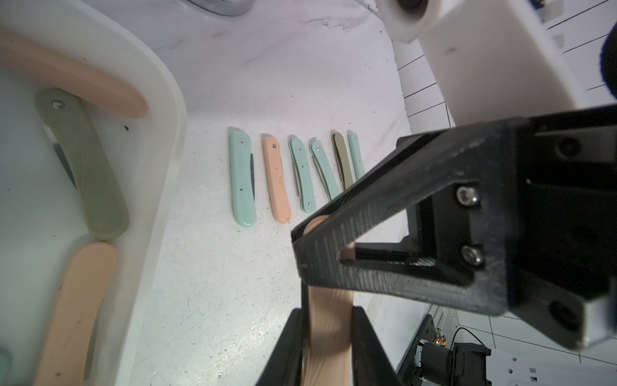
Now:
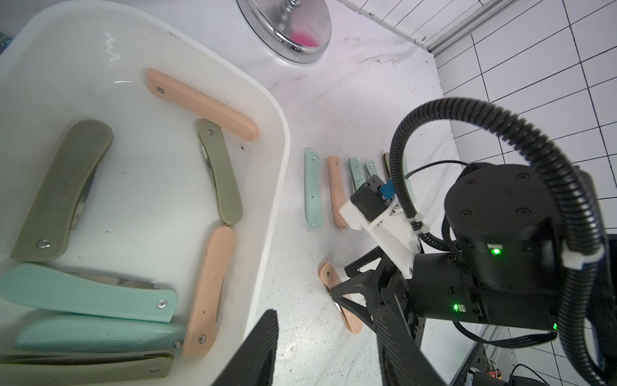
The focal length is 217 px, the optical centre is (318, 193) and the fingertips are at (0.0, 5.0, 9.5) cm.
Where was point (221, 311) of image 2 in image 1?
[95, 362]
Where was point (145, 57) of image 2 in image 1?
out of view
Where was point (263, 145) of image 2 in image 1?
[154, 123]
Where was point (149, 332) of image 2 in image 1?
out of view
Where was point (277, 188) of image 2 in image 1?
[166, 181]
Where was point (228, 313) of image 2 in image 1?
[103, 365]
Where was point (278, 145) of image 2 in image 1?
[169, 120]
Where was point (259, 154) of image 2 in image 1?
[150, 135]
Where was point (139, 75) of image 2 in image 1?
out of view
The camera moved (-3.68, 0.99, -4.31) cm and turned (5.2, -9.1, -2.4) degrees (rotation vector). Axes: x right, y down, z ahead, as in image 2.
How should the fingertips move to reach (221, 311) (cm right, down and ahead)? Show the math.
Same point in image 1: (95, 362)
Lens distortion: small
With the camera's turn undone = (95, 362) rotated by (-5.2, 9.1, 2.4) degrees = (138, 360)
Parallax in x = 138 − 221 = -83 px
Pixels from centre = 138 − 318 = -180 px
Depth = (focal length × move right − pixels from centre × move ahead) / parallax = (217 × (-3.68) − (-180) × (-4.31)) / (-83) = (-798.56 − 775.8) / (-83) = -1574.36 / (-83) = 19.0 cm
Right of the camera ≈ -8.6 cm
Down from the camera ≈ 9.7 cm
From the fingertips = (right, down, depth) − fingertips = (-8.6, 9.7, 19.0) − (0.0, 5.0, 9.5) = (-8.6, 4.7, 9.5) cm
Between the fingers? no
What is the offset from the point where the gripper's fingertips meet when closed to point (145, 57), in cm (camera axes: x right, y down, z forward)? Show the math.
Same point in image 1: out of view, so can't triangulate
Depth ≈ 17.0 cm
Right of the camera ≈ -13.7 cm
Down from the camera ≈ -10.0 cm
From the fingertips = (right, down, depth) − fingertips = (-13.7, -10.0, 17.0) − (0.0, 5.0, 9.5) = (-13.7, -15.0, 7.5) cm
Between the fingers? no
